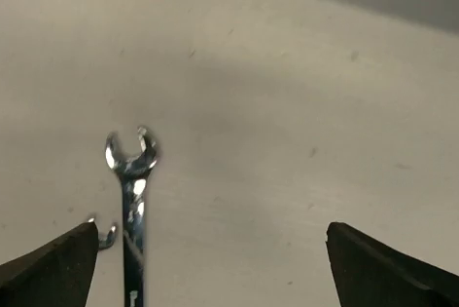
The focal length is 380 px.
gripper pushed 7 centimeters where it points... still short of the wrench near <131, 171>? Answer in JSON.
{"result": true}
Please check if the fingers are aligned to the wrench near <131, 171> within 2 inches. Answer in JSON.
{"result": false}
